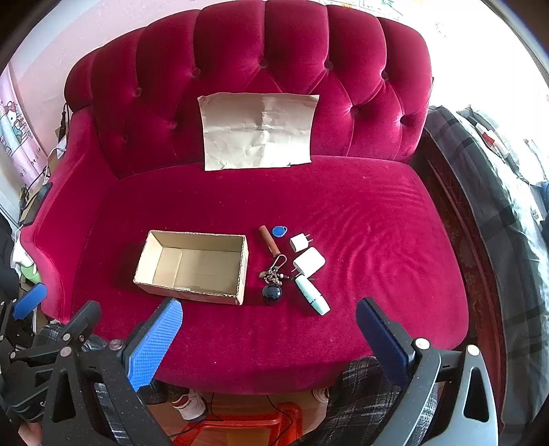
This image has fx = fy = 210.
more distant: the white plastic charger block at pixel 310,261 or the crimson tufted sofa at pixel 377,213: crimson tufted sofa
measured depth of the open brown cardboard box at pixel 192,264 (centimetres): 42.3
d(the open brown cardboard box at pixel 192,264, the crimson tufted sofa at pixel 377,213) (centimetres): 46.4
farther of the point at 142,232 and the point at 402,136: point at 402,136
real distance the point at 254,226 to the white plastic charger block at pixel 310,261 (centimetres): 15.2
